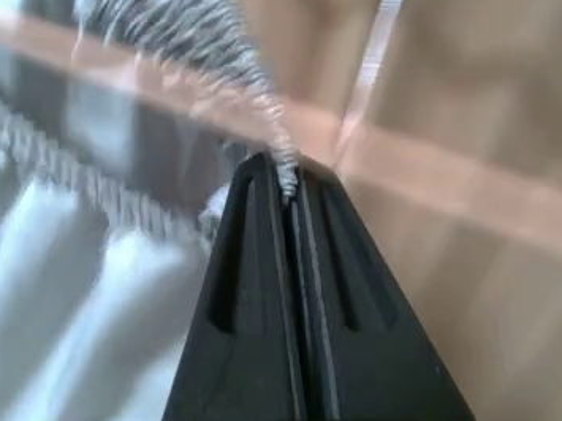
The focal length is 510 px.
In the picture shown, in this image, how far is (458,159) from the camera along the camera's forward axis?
2.170 ft

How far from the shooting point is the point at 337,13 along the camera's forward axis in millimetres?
656

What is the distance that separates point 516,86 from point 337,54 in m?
0.223

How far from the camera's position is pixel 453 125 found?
0.643m

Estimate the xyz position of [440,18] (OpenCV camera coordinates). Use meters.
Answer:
(0.181, -0.219, 0.588)

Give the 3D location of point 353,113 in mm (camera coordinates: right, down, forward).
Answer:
(99, -134, 710)

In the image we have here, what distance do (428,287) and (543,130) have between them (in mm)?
279

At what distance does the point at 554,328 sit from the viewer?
70.8 centimetres

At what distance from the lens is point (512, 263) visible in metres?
0.696

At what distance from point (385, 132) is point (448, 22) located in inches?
6.44

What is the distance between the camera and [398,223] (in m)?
0.747

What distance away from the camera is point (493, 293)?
28.47 inches

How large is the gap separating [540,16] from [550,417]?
0.576m

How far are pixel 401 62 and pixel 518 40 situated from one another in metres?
0.133

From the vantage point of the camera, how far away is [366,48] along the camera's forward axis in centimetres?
65.4

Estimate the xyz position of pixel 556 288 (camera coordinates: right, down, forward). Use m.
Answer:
(0.365, 0.104, 0.707)

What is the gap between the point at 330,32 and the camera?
67.6 cm

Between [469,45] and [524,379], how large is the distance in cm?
48.8
